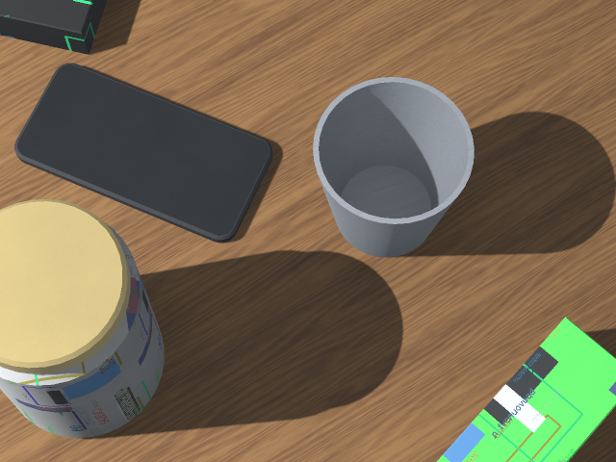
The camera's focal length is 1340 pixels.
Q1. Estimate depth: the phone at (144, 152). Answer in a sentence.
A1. It's about 78.7 centimeters away.

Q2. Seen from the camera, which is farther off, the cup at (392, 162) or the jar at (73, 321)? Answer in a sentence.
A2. The cup, it's more distant.

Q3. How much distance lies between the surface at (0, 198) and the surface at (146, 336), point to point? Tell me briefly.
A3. About 16.7 centimeters apart.

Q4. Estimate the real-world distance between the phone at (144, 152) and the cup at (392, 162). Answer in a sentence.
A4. My estimate is 14.6 centimeters.

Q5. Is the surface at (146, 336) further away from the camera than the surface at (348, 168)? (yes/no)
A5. No

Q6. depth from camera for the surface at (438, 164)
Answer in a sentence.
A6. I'd estimate 75.4 centimeters.

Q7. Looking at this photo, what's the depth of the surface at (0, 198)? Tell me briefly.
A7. Estimated at 78.6 centimeters.

